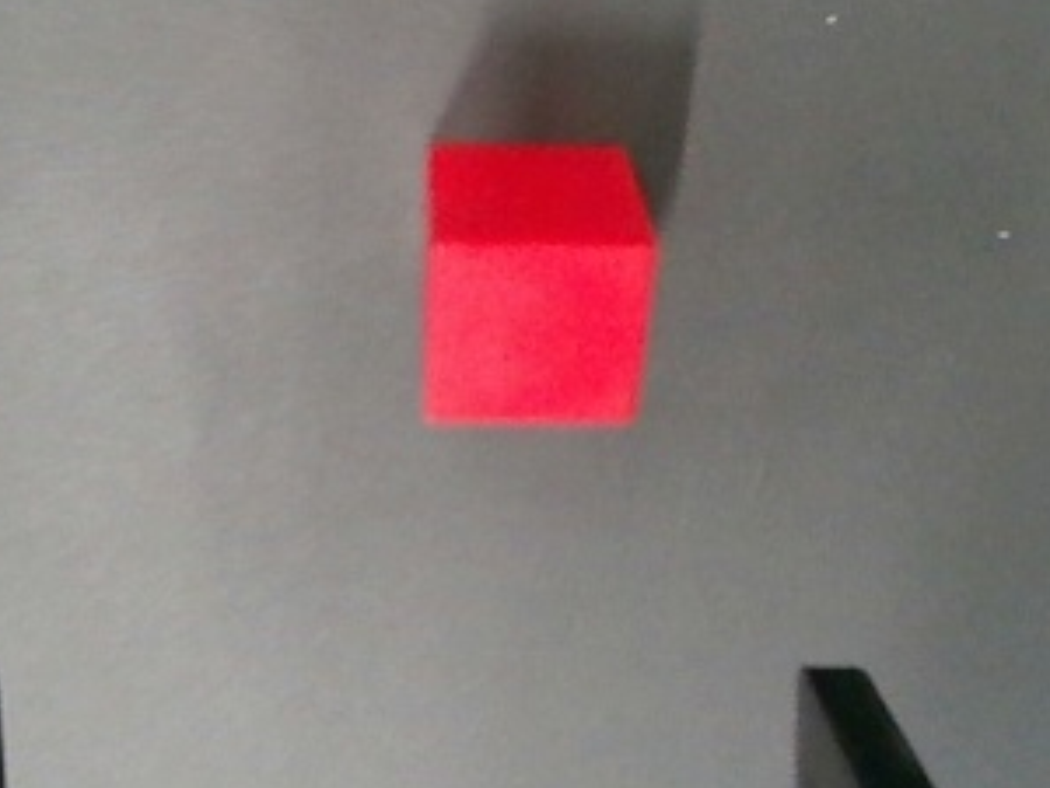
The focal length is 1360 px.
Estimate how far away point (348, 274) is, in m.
0.257
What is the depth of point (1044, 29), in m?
0.239
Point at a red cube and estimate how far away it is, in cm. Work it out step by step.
Location: (540, 232)
Edges: (540, 145), (540, 422)
Size in the image = 422 - 145 = 277 px
Physical size ≈ 4.8 cm
Depth = focal length × physical size / size in the image = 1360 × 4.8 / 277 = 23.6 cm
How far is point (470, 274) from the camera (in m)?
0.215
